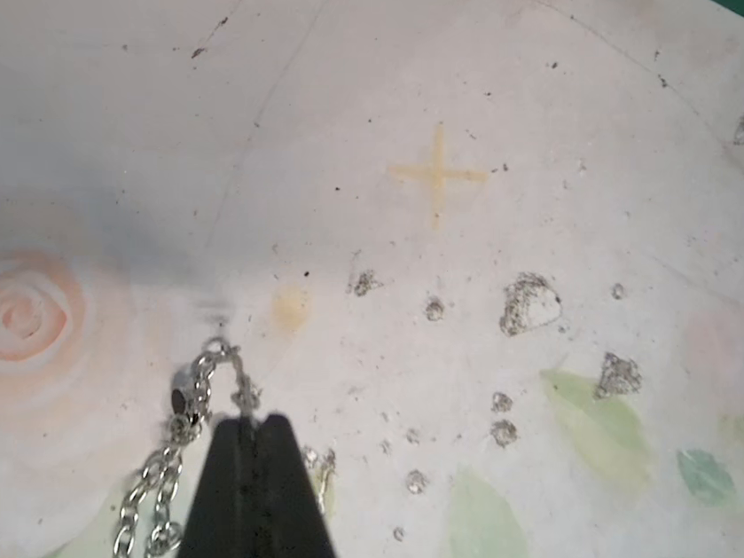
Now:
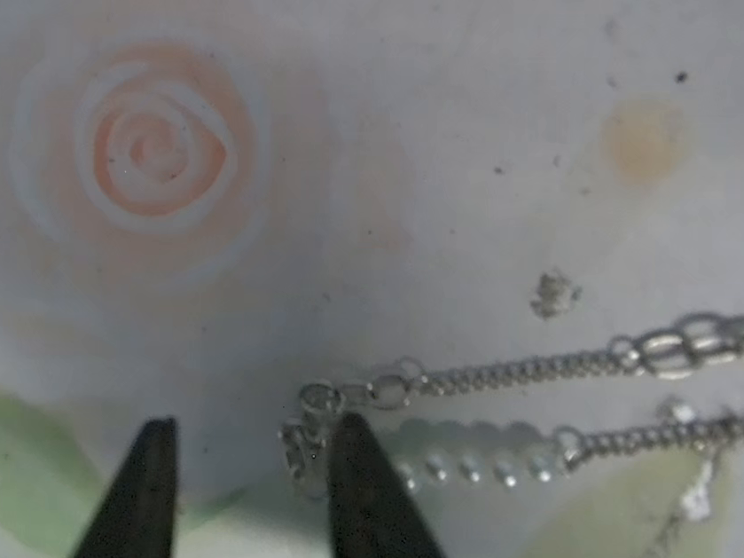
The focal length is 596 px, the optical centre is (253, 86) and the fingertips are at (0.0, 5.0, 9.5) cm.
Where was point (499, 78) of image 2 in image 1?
[222, 273]
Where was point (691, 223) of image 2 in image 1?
[312, 350]
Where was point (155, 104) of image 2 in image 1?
[22, 287]
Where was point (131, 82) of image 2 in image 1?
[7, 273]
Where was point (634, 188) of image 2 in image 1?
[286, 332]
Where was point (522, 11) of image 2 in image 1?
[233, 237]
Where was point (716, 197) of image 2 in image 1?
[322, 335]
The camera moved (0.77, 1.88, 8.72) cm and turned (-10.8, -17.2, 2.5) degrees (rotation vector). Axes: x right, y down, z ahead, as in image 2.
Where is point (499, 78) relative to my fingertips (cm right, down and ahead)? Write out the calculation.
Same point in image 1: (222, 273)
Lens distortion: small
Without the rotation = (222, 273) rotated by (10.8, 17.2, -2.5) degrees = (408, 156)
Parallax in x = 408 - 499 = -91 px
Pixels from centre = 408 - 253 = 155 px
Depth = (focal length * move right - pixels from centre * move ahead) / parallax = (596 * 0.77 - 155 * 8.72) / (-91) = (458.92 - 1351.6) / (-91) = -892.68 / (-91) = 9.8 cm
Right of the camera = (x - centre x) * depth / focal length = (499 - 253) * 9.8 / 596 = 4.0 cm
Down from the camera = (y - centre y) * depth / focal length = (78 - 86) * 9.8 / 596 = -0.1 cm
Offset = (right, down, depth) - fingertips = (4.0, -0.1, 9.8) - (0.0, 5.0, 9.5) = (4.0, -5.1, 0.3) cm
Between the fingers? no
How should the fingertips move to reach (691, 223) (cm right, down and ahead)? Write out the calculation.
Same point in image 1: (312, 350)
Lens distortion: small
Without the rotation = (312, 350) rotated by (10.8, 17.2, -2.5) degrees = (504, 232)
Parallax in x = 504 - 691 = -187 px
Pixels from centre = 504 - 253 = 251 px
Depth = (focal length * move right - pixels from centre * move ahead) / parallax = (596 * 0.77 - 251 * 8.72) / (-187) = (458.92 - 2188.72) / (-187) = -1729.8 / (-187) = 9.3 cm
Right of the camera = (x - centre x) * depth / focal length = (691 - 253) * 9.3 / 596 = 6.8 cm
Down from the camera = (y - centre y) * depth / focal length = (223 - 86) * 9.3 / 596 = 2.1 cm
Offset = (right, down, depth) - fingertips = (6.8, 2.1, 9.3) - (0.0, 5.0, 9.5) = (6.8, -2.9, -0.2) cm
Between the fingers? no
